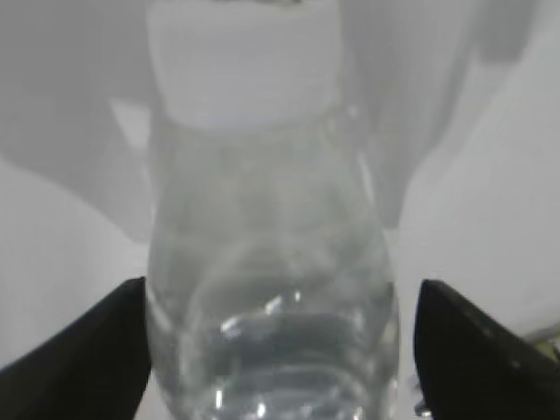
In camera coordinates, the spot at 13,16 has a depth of 10.2 cm.
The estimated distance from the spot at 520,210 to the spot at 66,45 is 12.8 cm.
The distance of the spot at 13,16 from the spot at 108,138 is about 3.3 cm.
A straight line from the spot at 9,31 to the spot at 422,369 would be 12.2 cm long.
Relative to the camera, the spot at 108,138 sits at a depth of 12.0 cm.
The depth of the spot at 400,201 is 13.6 cm.
